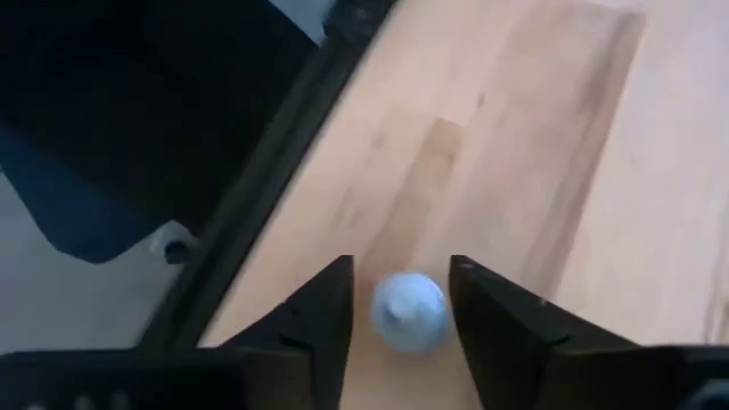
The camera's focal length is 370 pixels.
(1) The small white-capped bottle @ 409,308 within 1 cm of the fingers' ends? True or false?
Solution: False.
